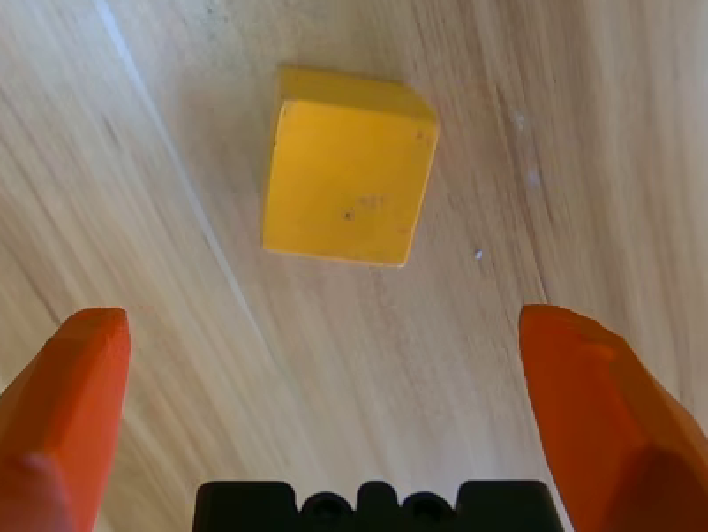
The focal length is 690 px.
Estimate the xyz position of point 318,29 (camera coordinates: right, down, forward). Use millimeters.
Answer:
(-10, -65, 193)

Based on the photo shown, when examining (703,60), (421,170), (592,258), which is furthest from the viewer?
(592,258)

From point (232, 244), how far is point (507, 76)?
0.097 m

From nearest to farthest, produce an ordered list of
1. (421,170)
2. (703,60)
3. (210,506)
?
(210,506) < (421,170) < (703,60)

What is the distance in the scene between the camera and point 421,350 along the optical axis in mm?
246

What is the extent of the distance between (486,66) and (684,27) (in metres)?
0.057

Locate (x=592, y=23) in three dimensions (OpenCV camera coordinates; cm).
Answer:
(6.7, -6.8, 20.2)

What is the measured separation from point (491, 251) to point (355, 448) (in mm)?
92

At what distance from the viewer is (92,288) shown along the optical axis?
22.0 cm

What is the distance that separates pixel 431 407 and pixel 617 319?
72 millimetres

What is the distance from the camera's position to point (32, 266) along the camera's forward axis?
21.4 cm

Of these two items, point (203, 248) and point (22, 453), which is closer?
point (22, 453)

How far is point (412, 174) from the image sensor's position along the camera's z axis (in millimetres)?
174

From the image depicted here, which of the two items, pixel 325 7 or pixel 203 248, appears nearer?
pixel 325 7

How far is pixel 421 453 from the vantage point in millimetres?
268

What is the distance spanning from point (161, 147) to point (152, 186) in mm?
13

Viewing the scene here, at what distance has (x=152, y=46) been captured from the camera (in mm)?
190

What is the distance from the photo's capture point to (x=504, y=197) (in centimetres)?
22.3

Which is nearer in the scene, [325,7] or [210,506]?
[210,506]

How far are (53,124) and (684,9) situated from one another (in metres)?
0.182

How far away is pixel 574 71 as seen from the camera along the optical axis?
0.682ft

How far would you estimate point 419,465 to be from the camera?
10.68 inches

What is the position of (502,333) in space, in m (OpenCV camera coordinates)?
(0.052, 0.024, 0.247)
